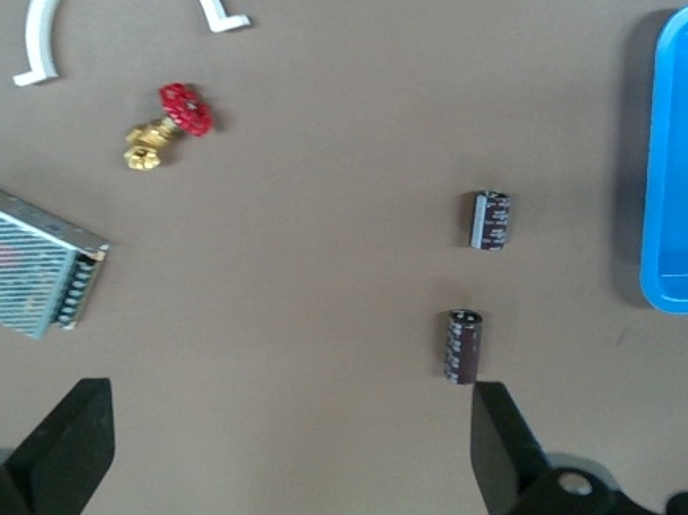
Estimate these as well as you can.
- Moving forward 60cm along where it's aimed, does the hand stay short of the dark electrolytic capacitor at (462, 322)?
[1] Yes
[2] No
- 2
- The dark electrolytic capacitor at (462, 322) sits on which side of the fingers, left or right?
[1] right
[2] left
- 1
